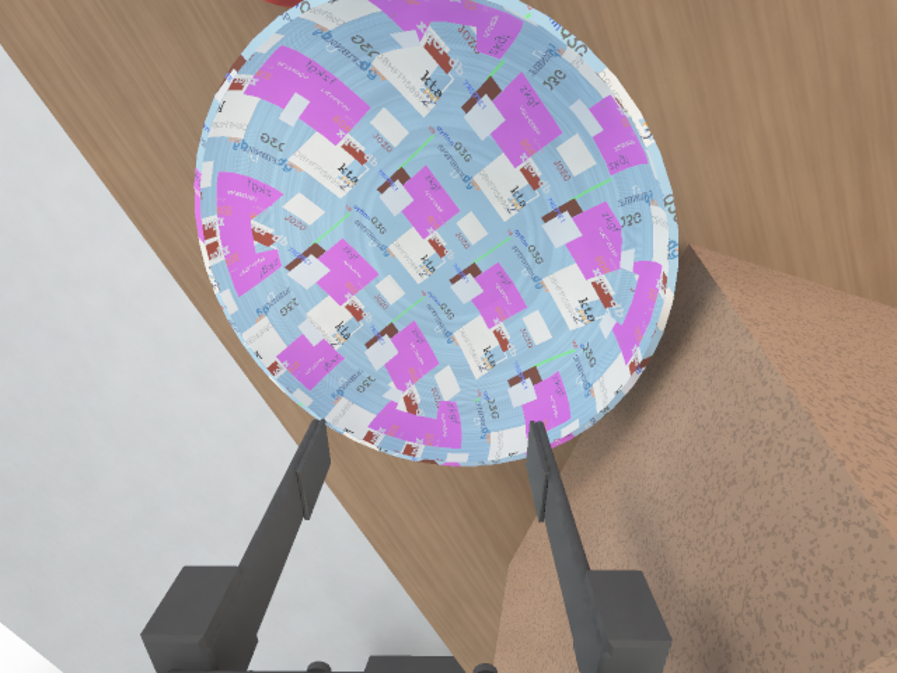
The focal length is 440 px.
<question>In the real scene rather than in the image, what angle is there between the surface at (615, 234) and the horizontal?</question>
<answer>around 41°</answer>
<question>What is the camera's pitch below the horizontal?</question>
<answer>around 58°</answer>
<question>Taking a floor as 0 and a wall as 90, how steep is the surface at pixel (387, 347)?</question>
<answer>around 31°</answer>
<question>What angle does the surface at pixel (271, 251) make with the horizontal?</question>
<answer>around 51°</answer>
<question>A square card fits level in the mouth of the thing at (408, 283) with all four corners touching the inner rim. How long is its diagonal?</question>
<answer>around 222 millimetres</answer>
